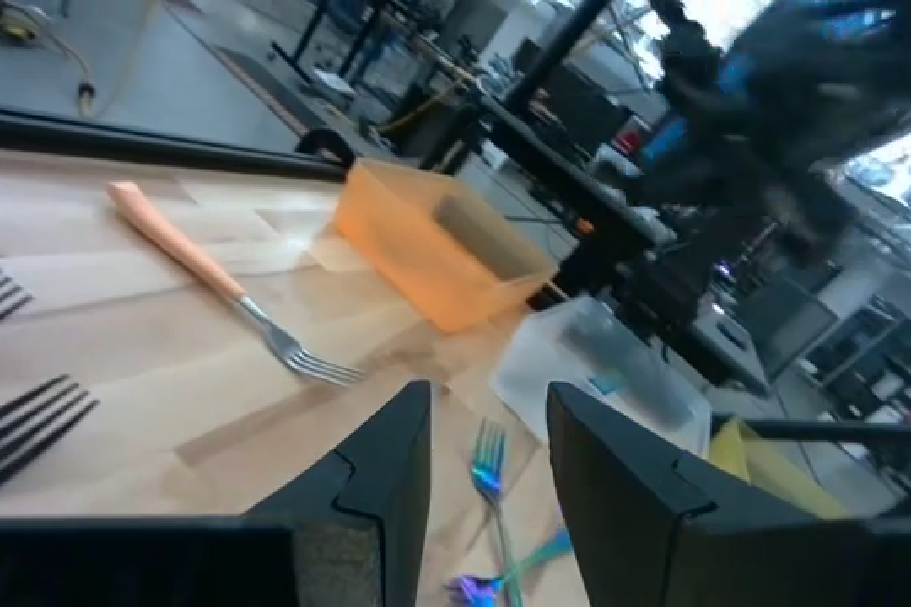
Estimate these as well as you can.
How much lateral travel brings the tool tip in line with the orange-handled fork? left: 15.2 centimeters
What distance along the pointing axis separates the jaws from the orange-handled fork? ~23.1 centimeters
